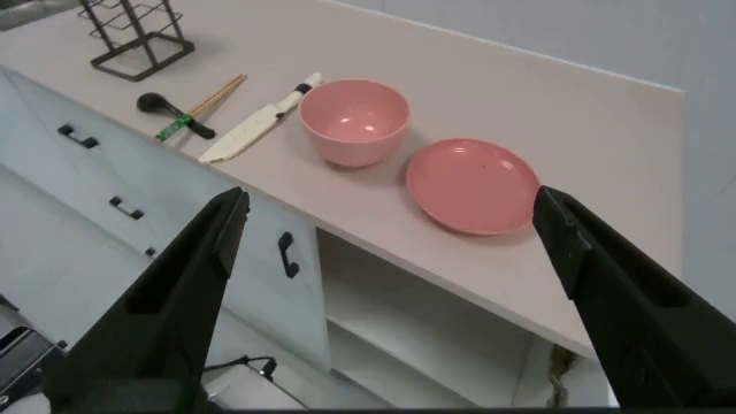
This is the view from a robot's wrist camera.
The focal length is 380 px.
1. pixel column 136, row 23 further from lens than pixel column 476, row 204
Yes.
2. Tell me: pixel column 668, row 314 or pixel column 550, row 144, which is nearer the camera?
Pixel column 668, row 314.
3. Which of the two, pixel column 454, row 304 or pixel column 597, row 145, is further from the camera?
Pixel column 454, row 304.
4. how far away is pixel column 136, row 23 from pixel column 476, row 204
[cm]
About 61.6 cm.
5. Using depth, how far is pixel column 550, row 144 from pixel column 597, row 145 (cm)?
About 7.1 cm.
